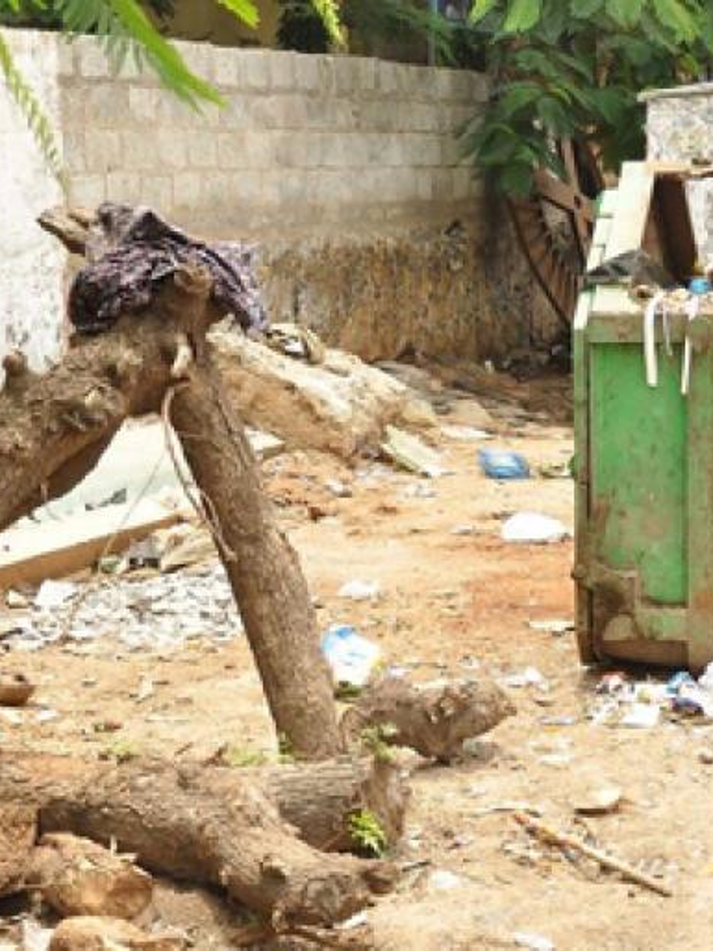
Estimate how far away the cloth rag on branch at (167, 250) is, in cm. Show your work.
Edges: (66, 308), (266, 309)
Actual span ≈ 37.6 cm
Span in pixels = √((266 - 66)² + (309 - 308)²) = 200 px
Focal length ≈ 2000 px
Depth = focal length · actual span / span in pixels = 2000 · 37.6 / 200 = 376.0 cm
